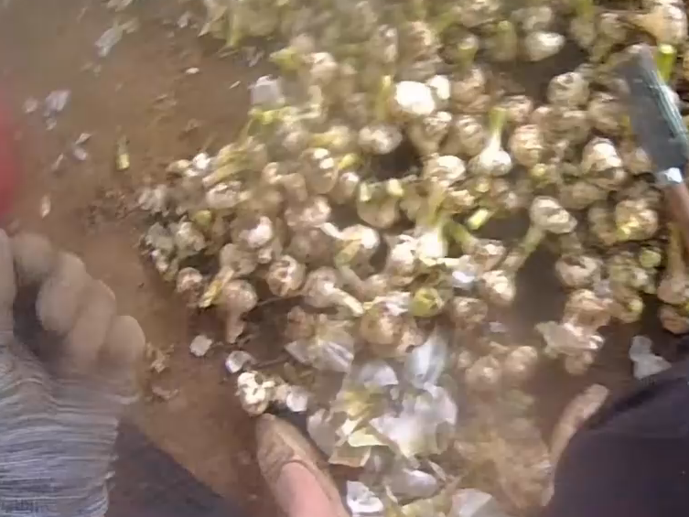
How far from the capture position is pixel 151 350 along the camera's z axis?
69.0 cm

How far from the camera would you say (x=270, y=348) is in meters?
0.663

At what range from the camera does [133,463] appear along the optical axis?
0.639 meters

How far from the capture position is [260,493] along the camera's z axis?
64.5 centimetres

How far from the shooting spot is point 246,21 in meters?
0.683

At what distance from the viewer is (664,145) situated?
0.497m

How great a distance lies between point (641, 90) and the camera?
494 mm
